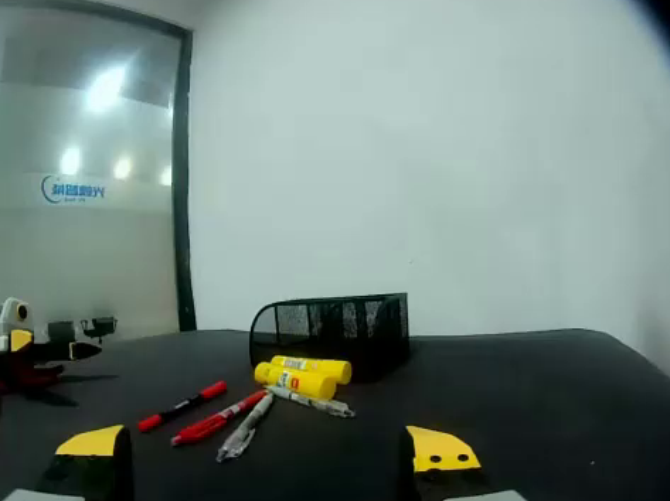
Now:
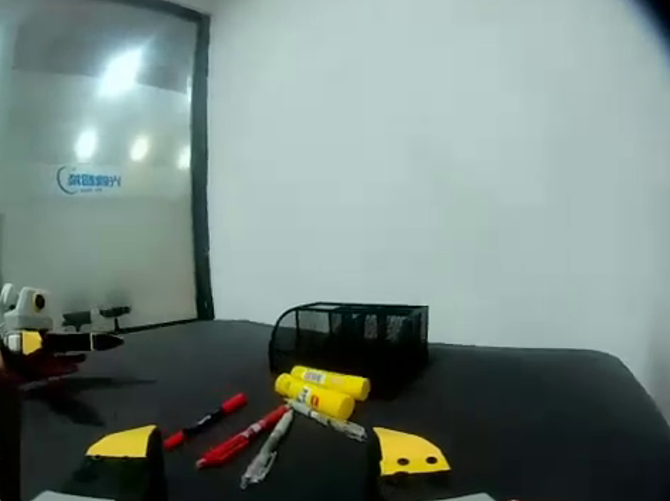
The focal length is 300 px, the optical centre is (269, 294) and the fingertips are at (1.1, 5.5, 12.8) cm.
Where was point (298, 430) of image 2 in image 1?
[278, 410]
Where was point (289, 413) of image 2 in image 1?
[269, 396]
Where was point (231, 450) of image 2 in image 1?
[208, 429]
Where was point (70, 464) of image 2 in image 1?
[42, 461]
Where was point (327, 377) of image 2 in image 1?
[308, 362]
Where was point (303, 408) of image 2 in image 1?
[284, 391]
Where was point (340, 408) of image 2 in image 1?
[321, 388]
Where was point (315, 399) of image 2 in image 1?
[295, 382]
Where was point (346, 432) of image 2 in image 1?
[328, 409]
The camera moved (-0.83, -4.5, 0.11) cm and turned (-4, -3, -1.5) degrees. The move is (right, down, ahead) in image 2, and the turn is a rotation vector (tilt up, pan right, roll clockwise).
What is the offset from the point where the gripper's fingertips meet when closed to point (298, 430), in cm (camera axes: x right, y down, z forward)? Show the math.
Match in image 1: (278, 410)
Lens distortion: too large to triangulate
Estimated depth ≈ 28.5 cm
Right of the camera ≈ 3.0 cm
Down from the camera ≈ 14.0 cm
Offset = (right, down, depth) − fingertips = (3.0, 14.0, 28.5) − (1.1, 5.5, 12.8) = (1.9, 8.5, 15.7) cm
Between the fingers? no
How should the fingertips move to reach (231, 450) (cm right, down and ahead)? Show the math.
Match in image 1: (208, 429)
Lens distortion: too large to triangulate
Estimated depth ≈ 24.3 cm
Right of the camera ≈ -3.4 cm
Down from the camera ≈ 14.1 cm
Offset = (right, down, depth) − fingertips = (-3.4, 14.1, 24.3) − (1.1, 5.5, 12.8) = (-4.5, 8.6, 11.5) cm
Between the fingers? no
